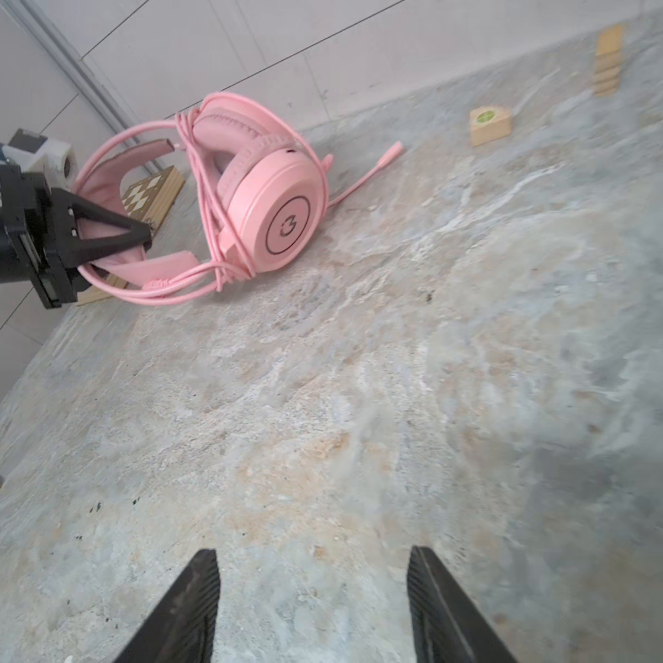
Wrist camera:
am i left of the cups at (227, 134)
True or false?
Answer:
False
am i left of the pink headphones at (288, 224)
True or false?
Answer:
False
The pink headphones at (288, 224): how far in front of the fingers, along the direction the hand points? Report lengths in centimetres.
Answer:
27.8 centimeters
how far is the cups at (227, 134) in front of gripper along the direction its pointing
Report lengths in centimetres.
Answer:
28.6 centimeters
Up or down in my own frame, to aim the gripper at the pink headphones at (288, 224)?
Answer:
Up
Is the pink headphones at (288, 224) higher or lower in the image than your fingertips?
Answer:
Higher
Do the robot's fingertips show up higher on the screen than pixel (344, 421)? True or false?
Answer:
False
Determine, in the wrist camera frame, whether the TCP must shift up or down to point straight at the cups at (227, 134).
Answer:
Up
